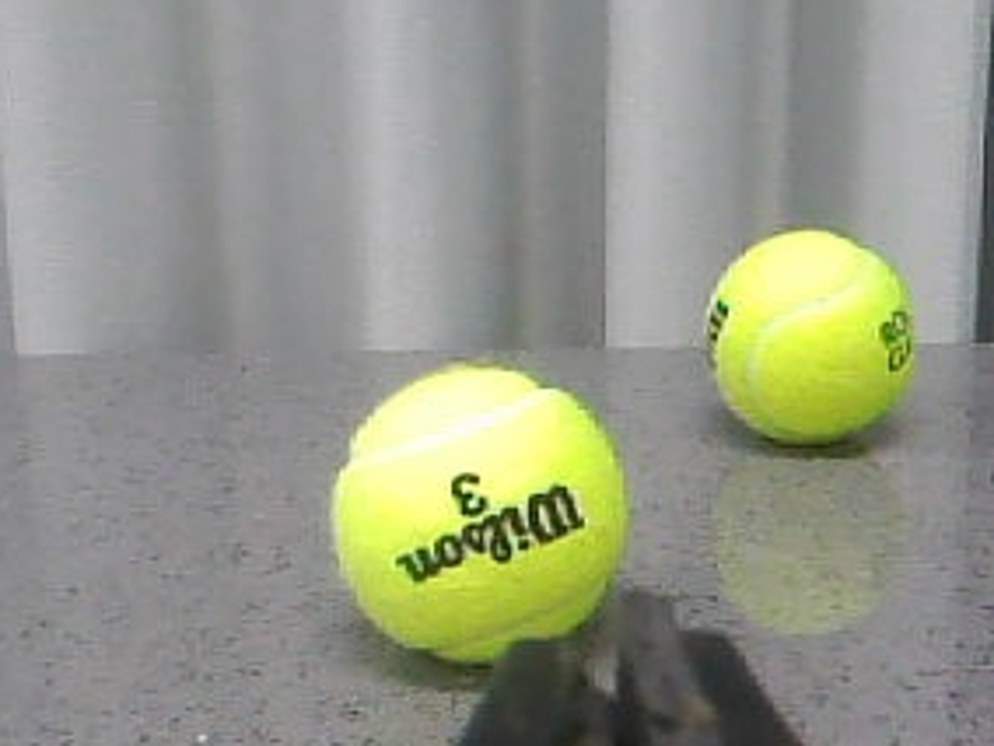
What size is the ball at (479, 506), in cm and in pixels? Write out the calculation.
Real size ≈ 6.7 cm
Edge pixels: (479, 365), (479, 660)
Size in the image = 660 - 365 = 295 px
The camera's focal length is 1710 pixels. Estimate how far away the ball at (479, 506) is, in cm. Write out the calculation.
Depth = focal length × real size / size in the image = 1710 × 6.7 / 295 = 38.8 cm
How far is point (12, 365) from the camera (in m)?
0.663
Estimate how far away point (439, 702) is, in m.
0.384
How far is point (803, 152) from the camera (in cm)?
68.6
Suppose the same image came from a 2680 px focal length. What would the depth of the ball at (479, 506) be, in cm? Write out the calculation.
Depth = focal length × real size / size in the image = 2680 × 6.7 / 295 = 60.9 cm
